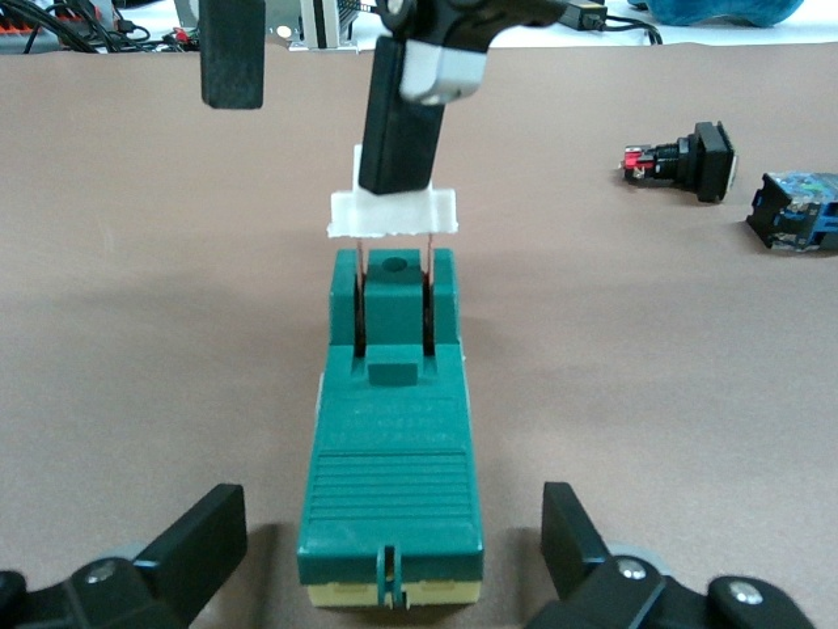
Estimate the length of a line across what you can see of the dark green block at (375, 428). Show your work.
Real span ≈ 4.2 cm
Edges: (316, 428), (470, 428)
Span in the image = 470 - 316 = 154 px
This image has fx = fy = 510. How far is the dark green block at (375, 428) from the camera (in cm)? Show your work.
Depth = focal length · real span / span in the image = 510 · 4.2 / 154 = 13.9 cm
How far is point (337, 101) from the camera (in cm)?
46.0
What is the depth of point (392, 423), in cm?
14.0
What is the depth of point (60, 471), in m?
0.163
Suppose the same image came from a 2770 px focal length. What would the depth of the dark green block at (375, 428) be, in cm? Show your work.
Depth = focal length · real span / span in the image = 2770 · 4.2 / 154 = 75.5 cm
